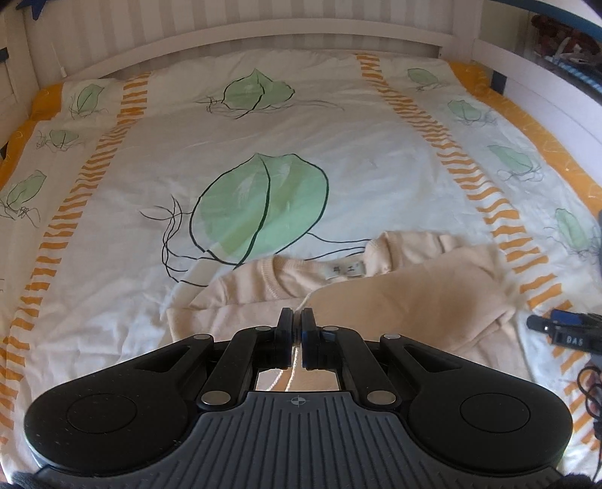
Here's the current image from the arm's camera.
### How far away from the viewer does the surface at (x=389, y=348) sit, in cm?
8.5 cm

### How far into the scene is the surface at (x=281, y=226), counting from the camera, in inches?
16.4 in

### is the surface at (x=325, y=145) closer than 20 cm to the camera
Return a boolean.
false

